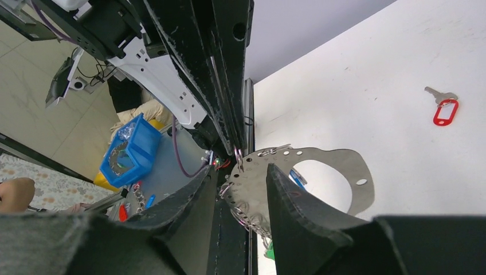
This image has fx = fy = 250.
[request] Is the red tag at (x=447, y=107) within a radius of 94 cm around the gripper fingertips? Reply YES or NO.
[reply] YES
